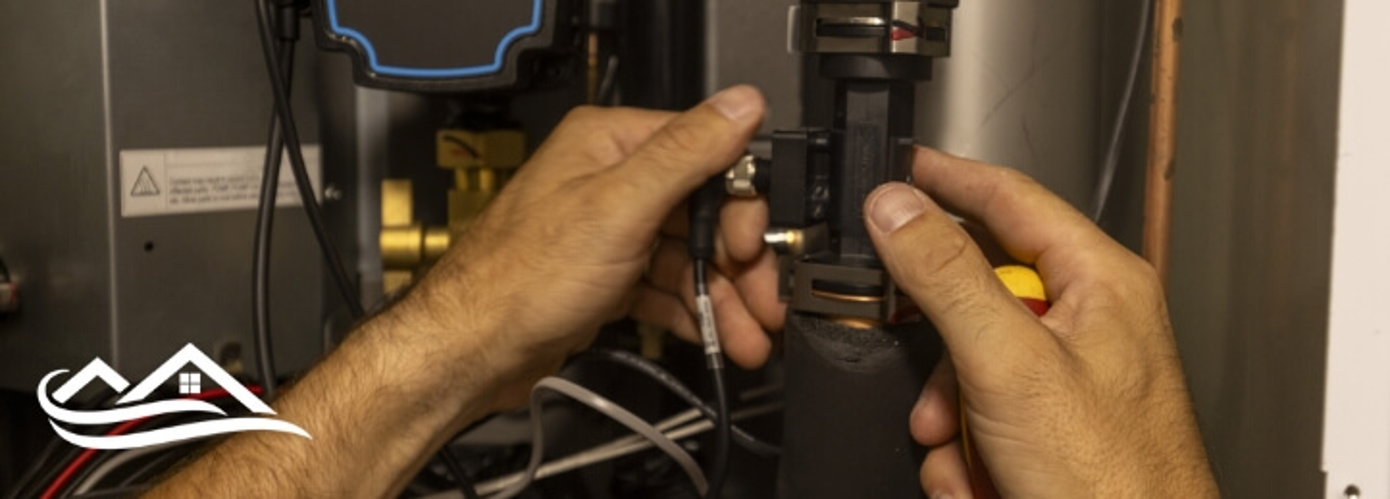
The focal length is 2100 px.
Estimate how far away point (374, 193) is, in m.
1.060
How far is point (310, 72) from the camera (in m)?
1.009
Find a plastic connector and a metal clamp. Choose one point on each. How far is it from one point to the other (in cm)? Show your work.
Plastic connector: at (705, 218), depth ~ 89.1 cm
Metal clamp: at (840, 301), depth ~ 78.8 cm
Difference across the image ~ 6.0 cm
Depth difference = 89.1 - 78.8 = 10.3 cm
Total distance = sqrt(difference across the image**2 + depth difference**2) = sqrt(6.0**2 + 10.3**2) = 11.9 cm
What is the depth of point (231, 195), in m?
0.990
